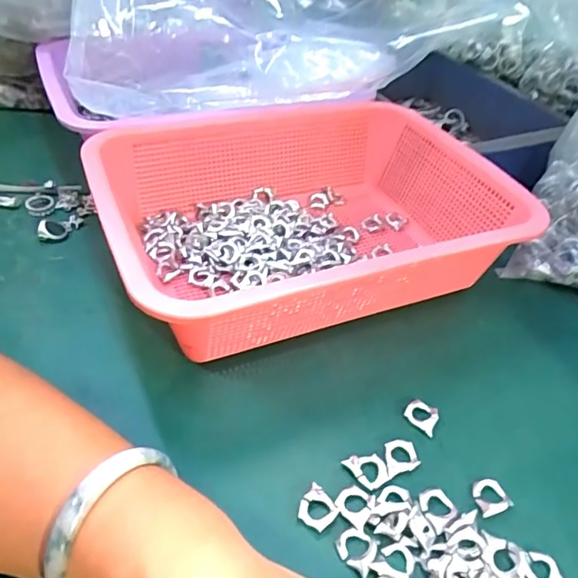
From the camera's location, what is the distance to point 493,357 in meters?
0.38

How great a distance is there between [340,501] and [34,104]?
0.55 m

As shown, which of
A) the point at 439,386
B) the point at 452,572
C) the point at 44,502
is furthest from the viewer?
the point at 439,386

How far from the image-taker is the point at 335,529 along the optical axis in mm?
275

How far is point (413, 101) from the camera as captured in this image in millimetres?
693

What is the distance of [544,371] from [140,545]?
0.994 feet

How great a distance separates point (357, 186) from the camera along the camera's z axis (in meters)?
0.54

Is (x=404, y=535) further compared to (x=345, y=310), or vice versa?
(x=345, y=310)

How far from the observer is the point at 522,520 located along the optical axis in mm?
290

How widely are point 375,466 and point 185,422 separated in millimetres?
118

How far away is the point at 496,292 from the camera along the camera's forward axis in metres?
0.44

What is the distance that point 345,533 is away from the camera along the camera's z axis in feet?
0.90

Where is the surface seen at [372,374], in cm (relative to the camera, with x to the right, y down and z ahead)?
(5.7, 5.9, 36.0)

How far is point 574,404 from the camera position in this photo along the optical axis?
356mm

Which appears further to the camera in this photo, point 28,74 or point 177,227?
point 28,74

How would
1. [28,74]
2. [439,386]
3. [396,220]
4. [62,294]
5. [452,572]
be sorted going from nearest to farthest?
[452,572] → [439,386] → [62,294] → [396,220] → [28,74]

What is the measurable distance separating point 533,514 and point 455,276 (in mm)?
177

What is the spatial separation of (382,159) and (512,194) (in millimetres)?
150

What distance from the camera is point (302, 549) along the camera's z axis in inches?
10.57

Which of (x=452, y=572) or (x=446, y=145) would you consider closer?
(x=452, y=572)

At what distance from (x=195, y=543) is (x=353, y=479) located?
0.12m

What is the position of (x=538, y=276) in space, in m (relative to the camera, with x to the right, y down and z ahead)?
(0.210, -0.011, 0.442)

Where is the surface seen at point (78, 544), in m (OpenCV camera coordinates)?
(-0.080, 0.097, 0.198)
